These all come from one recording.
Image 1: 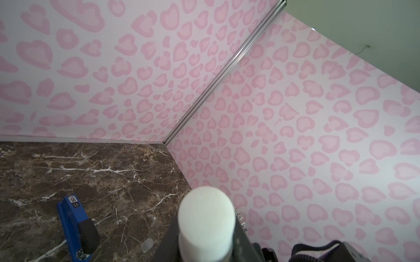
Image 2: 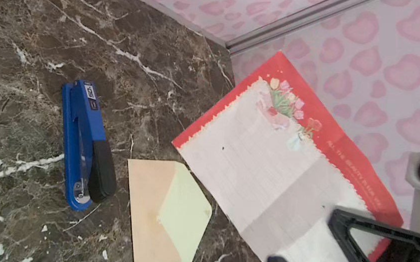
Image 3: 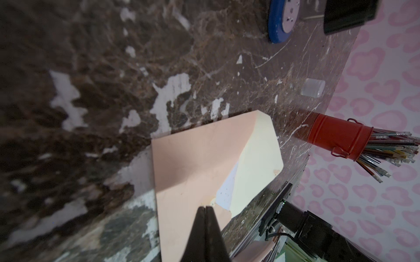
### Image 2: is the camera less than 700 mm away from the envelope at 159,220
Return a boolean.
true

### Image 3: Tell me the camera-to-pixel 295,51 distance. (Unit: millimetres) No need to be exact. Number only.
175

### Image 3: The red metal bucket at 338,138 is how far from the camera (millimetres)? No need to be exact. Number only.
389

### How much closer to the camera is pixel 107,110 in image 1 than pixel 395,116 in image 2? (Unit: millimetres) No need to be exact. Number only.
227

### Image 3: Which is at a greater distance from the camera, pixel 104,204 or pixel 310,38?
pixel 310,38

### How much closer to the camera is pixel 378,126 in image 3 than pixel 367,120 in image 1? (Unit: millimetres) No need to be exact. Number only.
87

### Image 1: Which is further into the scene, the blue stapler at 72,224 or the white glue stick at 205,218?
blue stapler

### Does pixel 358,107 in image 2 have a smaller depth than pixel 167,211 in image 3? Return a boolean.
false

